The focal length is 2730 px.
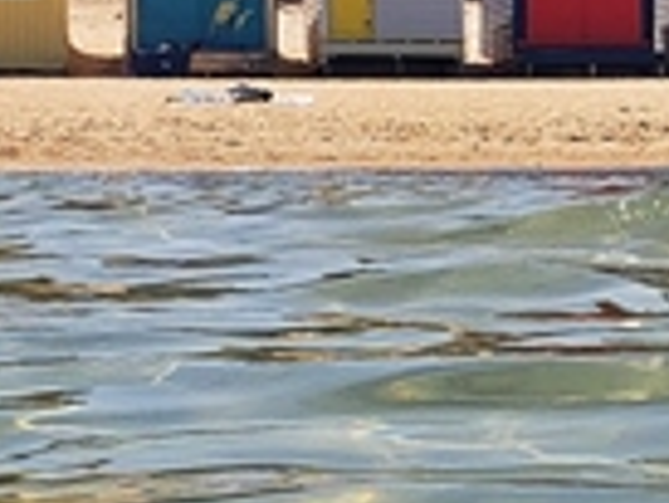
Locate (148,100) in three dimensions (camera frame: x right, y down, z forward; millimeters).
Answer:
(-1563, -1284, 23262)

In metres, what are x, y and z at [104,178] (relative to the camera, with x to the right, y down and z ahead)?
(-1.45, -0.47, 17.44)

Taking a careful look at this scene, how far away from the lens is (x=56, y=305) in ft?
33.8

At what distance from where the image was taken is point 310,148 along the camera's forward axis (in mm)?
19164

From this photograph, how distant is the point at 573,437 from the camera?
702 centimetres

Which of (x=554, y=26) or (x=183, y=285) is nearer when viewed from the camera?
(x=183, y=285)

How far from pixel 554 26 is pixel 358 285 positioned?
19.5m

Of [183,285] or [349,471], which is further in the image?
[183,285]

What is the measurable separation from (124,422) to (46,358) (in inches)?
53.9

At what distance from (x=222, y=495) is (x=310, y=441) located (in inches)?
30.6

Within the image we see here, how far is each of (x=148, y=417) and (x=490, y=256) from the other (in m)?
4.61

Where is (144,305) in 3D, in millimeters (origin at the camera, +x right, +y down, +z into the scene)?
(-703, 198, 10241)

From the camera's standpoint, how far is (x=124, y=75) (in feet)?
96.3

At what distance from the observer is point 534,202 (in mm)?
14860

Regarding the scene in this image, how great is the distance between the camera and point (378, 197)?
1557 cm

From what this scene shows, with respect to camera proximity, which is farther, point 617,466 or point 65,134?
point 65,134

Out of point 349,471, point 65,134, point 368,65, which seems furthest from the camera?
point 368,65

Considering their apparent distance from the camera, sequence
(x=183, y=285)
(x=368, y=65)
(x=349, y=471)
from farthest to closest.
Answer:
(x=368, y=65) > (x=183, y=285) > (x=349, y=471)

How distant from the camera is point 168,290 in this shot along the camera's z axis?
422 inches

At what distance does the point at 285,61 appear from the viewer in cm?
3046

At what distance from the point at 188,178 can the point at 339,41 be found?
12.5 meters

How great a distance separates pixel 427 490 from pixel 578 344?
2637 millimetres

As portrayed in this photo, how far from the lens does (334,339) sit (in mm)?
9125
